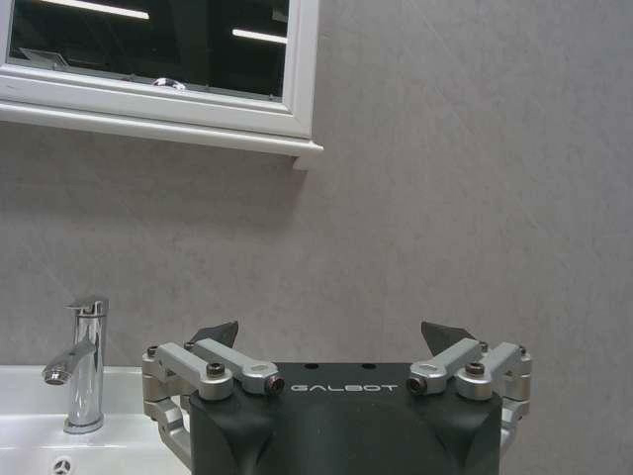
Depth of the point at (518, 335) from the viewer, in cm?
The depth is 78.1 centimeters.
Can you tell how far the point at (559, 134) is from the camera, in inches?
About 32.2 inches.
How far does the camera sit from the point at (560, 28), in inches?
Maybe 32.6 inches.
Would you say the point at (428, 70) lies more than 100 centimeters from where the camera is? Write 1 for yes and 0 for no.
0
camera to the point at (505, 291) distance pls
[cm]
78.0 centimeters from the camera.
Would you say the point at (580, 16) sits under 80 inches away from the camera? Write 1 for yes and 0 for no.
1
